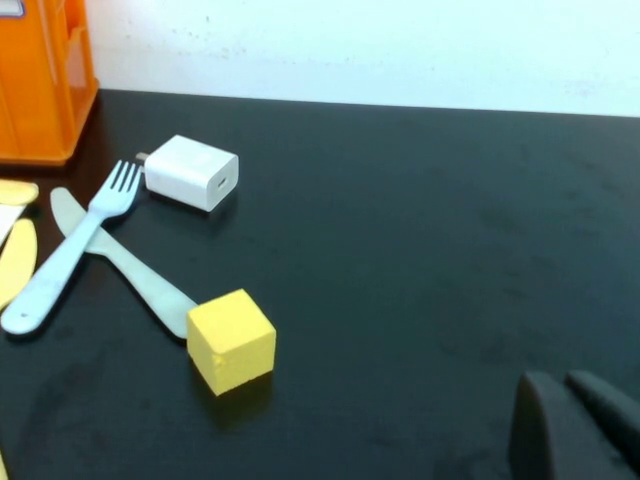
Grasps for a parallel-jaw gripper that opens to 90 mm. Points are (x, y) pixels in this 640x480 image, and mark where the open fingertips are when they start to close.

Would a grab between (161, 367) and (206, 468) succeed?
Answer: No

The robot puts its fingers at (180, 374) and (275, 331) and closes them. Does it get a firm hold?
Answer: Yes

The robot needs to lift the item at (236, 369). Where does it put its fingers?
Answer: [[183, 316], [274, 395]]

